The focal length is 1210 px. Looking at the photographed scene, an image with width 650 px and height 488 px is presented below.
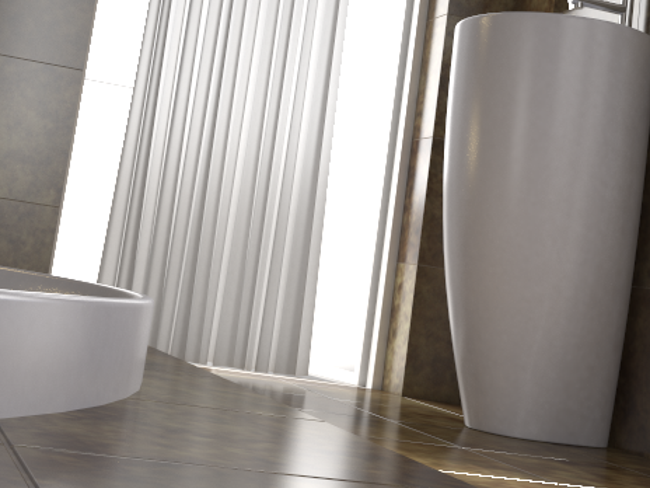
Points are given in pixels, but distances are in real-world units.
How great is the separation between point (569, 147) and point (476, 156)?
0.65 ft

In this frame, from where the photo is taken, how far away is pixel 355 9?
12.8 ft

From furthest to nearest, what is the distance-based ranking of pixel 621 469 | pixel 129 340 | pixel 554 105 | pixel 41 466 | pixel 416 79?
pixel 416 79 → pixel 554 105 → pixel 621 469 → pixel 129 340 → pixel 41 466

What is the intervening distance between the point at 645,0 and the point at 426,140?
2.59 ft

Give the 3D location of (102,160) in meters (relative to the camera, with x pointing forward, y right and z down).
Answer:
(5.56, -1.03, -0.39)

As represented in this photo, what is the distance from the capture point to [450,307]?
2.78m

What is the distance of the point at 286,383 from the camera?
10.5 feet

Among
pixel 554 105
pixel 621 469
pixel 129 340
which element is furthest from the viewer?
pixel 554 105

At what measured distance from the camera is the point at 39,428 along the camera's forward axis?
83 cm

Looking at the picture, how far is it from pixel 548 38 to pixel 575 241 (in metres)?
0.43

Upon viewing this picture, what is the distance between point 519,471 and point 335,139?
6.36 feet

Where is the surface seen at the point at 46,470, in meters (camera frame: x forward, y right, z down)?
(0.68, -0.15, 0.12)

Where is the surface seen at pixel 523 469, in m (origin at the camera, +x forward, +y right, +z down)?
(2.15, 0.33, 0.37)

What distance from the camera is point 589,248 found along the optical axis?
2628mm

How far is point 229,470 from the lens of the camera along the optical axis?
78 centimetres

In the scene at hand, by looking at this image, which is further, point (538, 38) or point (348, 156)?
point (348, 156)

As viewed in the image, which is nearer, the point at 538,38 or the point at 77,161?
the point at 538,38

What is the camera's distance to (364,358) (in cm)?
357

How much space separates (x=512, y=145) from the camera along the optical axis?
103 inches

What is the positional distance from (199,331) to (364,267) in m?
0.69

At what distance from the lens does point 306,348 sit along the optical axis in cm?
328

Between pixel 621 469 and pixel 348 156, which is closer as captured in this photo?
pixel 621 469

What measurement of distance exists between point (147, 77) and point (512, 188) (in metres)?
1.01
